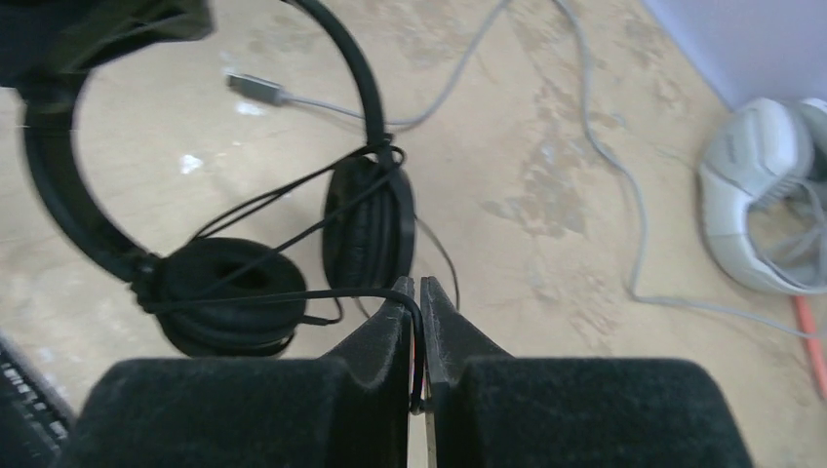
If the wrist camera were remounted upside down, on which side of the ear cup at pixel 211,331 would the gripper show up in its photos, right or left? left
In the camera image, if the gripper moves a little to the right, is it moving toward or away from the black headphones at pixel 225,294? away from
